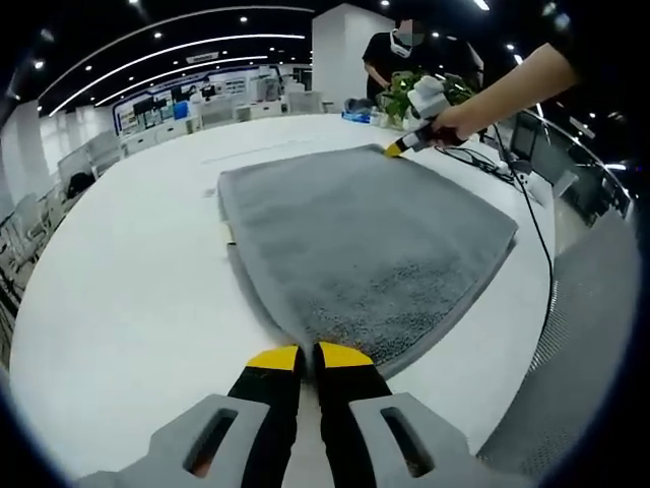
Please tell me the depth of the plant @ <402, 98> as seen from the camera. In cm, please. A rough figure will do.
58
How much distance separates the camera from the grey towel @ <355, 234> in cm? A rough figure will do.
20
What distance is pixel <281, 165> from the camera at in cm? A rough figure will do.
33
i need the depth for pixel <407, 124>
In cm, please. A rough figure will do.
73
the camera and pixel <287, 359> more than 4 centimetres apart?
yes
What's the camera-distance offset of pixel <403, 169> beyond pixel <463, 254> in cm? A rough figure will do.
17
